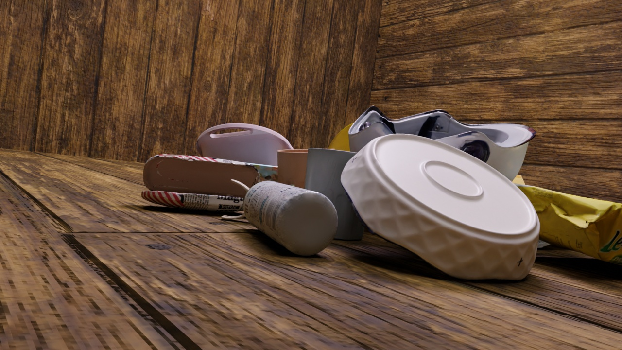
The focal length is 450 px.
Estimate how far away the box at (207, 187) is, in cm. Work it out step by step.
Opposite edges: (143, 172), (256, 182)
True span ≈ 15.7 cm
Span in pixels = √((256 - 143)² + (182 - 172)²) = 113 px
Depth = focal length · true span / span in pixels = 450 · 15.7 / 113 = 62.5 cm
